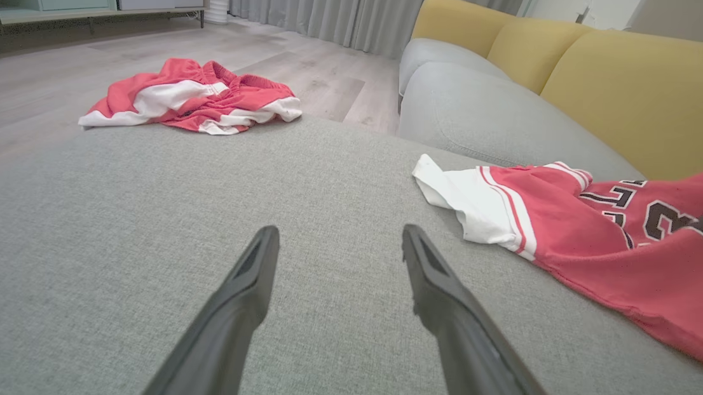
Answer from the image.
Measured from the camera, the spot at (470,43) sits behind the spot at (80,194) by 8 ft.
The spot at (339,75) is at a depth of 8 ft.
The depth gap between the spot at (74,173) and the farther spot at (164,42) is 6 ft.
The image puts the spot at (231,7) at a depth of 11 ft.
